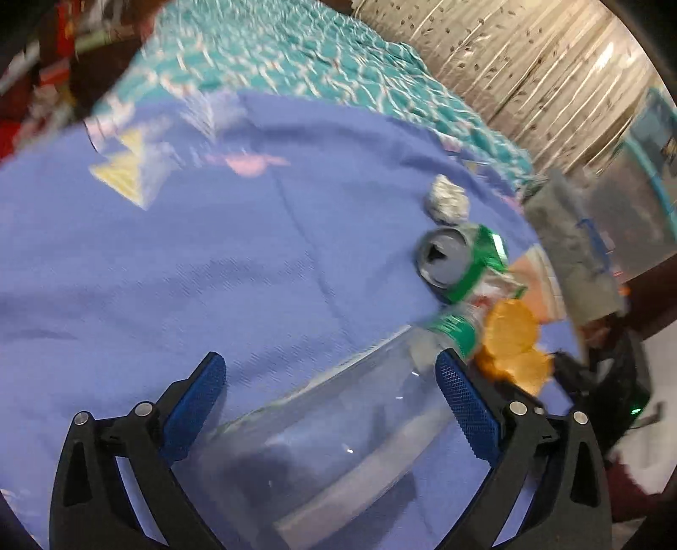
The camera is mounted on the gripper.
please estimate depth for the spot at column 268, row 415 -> 0.119 m
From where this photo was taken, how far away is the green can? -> 0.211 m
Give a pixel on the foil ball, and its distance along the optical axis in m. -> column 446, row 201, 0.294 m
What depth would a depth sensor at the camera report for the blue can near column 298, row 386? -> no blue can in view
